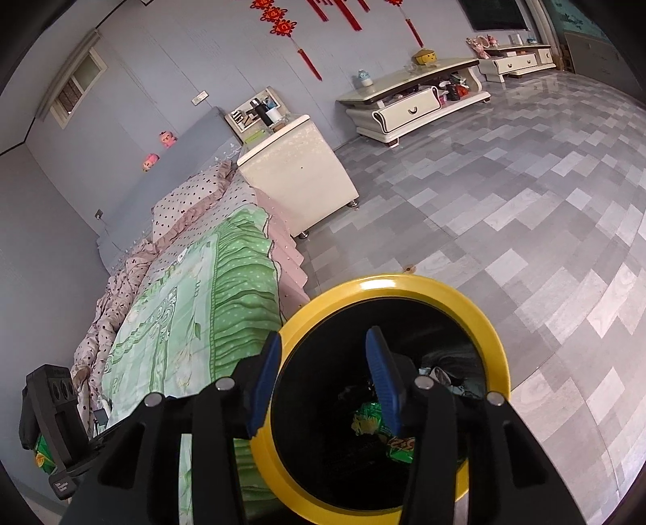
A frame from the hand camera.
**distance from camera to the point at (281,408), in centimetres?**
It's 27.0 centimetres away.

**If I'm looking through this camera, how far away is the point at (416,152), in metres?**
I'd estimate 1.478 metres.

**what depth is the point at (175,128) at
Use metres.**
It's roughly 1.724 metres from the lens.

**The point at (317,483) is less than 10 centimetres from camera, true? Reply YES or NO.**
NO

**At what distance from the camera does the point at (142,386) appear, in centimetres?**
The depth is 51.4 centimetres.

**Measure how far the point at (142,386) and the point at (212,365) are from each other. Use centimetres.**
The distance is about 38.5 centimetres.

